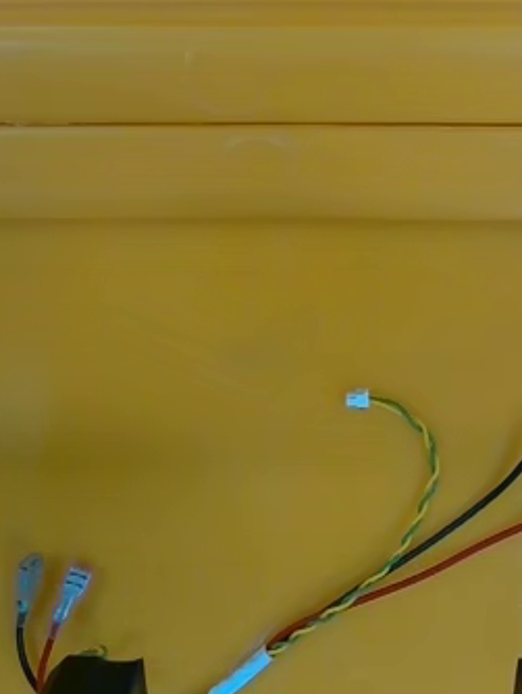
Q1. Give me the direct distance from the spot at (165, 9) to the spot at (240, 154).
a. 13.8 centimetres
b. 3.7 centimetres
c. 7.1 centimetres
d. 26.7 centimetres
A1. c

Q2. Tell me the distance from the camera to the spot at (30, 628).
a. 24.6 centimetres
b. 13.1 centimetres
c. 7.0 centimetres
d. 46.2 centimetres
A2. a

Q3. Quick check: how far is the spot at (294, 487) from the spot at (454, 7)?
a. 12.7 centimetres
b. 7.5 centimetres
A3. a

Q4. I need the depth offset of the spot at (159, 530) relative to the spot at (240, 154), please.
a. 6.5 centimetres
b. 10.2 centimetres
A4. b

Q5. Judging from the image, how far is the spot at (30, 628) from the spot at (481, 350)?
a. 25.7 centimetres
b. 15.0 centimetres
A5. b

